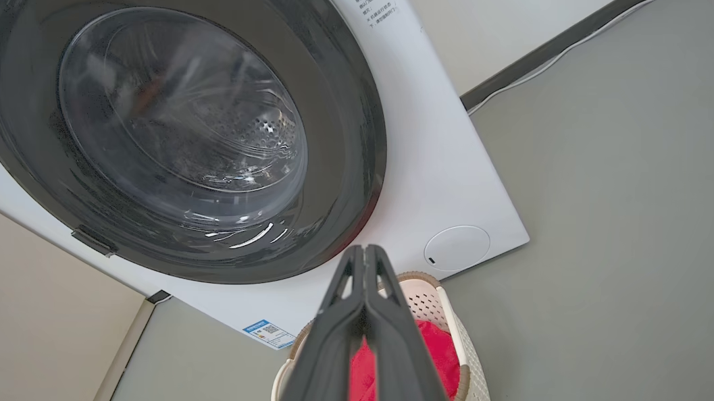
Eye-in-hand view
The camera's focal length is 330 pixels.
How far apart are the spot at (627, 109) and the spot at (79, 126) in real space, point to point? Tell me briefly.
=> It's about 906 millimeters.
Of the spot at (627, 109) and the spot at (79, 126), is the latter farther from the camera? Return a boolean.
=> false
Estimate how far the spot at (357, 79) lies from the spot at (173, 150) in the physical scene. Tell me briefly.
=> ~302 millimeters
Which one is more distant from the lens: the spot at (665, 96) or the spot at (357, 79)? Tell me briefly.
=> It's the spot at (665, 96).
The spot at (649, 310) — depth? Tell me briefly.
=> It's about 422 millimeters away.
